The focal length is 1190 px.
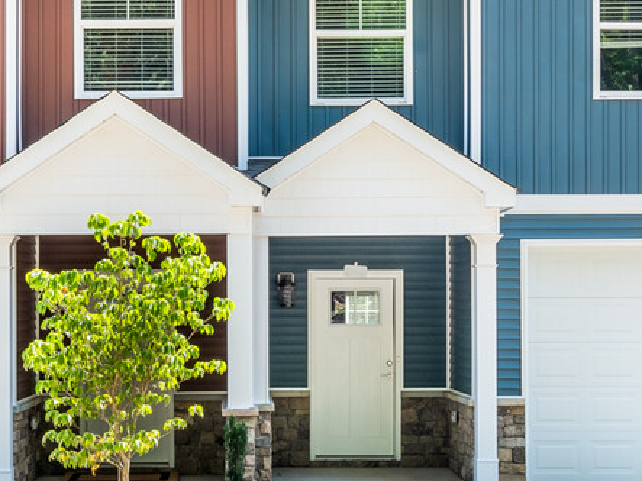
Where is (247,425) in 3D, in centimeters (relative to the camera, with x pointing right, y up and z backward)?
(-71, -177, -1133)

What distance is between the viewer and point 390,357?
14.0 m

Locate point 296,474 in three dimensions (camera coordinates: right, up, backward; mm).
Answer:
(-282, -2595, -13153)

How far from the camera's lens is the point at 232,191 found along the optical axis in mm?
11466

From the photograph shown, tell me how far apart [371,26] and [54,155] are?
4069mm

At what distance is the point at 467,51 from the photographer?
1326 cm

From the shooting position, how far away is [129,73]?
41.3 feet

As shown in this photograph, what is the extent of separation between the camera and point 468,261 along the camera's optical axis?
13214mm

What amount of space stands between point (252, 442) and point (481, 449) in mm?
2437

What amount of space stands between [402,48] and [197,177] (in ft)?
10.6

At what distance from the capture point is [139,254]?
12653 millimetres

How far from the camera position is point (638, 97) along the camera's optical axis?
13.1 m

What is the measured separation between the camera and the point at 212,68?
12552 mm

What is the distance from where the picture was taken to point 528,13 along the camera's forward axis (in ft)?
43.0

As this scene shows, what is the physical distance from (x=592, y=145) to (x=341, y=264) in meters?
3.10

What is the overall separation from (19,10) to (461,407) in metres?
6.33

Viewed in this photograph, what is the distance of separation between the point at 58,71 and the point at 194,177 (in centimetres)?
219

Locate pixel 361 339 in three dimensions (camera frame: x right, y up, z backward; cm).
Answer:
(46, -117, -1400)
